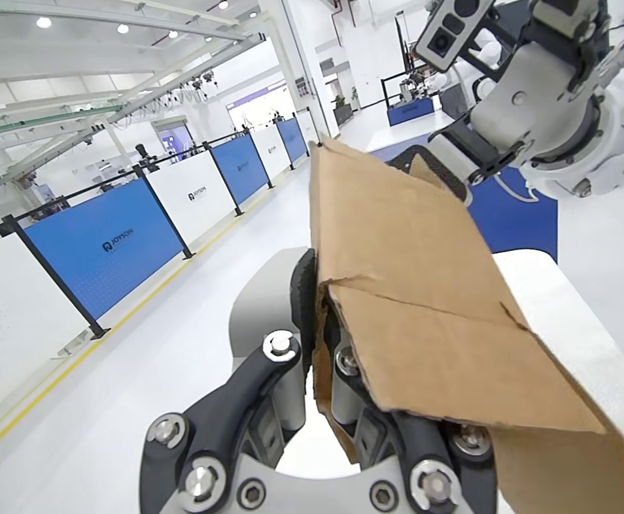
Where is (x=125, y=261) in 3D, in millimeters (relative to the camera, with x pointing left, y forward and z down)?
(1839, 3057, 43)

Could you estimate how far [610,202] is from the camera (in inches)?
69.95

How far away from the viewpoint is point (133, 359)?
83.02 inches

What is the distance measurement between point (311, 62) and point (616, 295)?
327.12 inches

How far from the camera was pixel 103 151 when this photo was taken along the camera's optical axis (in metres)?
8.794

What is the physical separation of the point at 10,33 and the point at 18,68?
0.757 meters

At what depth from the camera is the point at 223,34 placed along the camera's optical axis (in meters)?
7.084

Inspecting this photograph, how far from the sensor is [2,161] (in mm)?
7174

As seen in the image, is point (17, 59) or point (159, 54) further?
point (159, 54)

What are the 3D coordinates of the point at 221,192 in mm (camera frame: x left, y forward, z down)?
(1318, 4622, -930)

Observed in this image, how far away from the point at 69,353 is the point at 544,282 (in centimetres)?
316.6

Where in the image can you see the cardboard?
(417, 265)

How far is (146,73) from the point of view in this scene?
8.519m

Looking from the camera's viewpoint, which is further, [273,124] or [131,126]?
[131,126]

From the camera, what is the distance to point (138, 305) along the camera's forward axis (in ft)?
9.865

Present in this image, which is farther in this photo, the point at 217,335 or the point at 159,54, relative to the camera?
the point at 159,54

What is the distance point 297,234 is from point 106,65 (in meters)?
7.574

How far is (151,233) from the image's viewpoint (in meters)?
3.417
